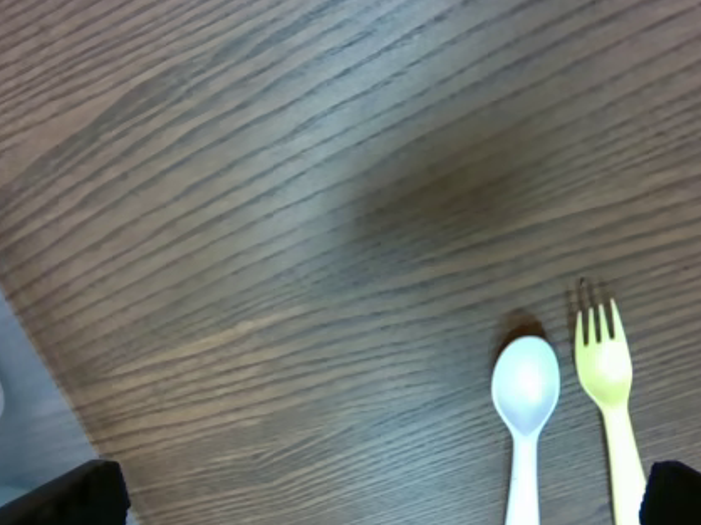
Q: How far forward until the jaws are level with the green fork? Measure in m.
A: 0.151 m
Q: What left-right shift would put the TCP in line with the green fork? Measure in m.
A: right by 0.107 m
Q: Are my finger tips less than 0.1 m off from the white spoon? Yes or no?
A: no
